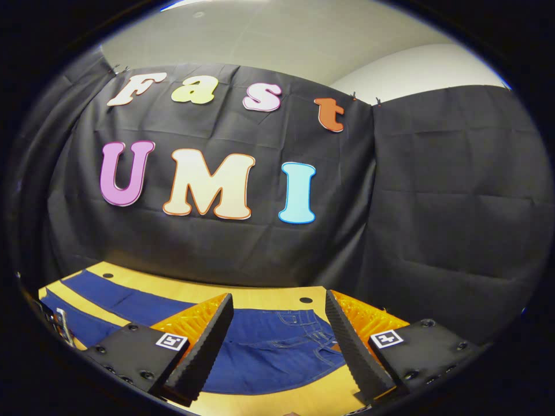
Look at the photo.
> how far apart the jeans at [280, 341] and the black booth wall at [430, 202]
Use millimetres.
around 892 mm
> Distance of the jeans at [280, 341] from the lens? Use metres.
around 0.372 m
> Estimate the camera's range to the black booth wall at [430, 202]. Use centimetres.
around 65.2 cm
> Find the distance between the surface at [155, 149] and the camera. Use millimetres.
around 611 mm
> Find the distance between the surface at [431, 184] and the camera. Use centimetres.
around 65.8 cm
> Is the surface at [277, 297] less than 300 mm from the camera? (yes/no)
no
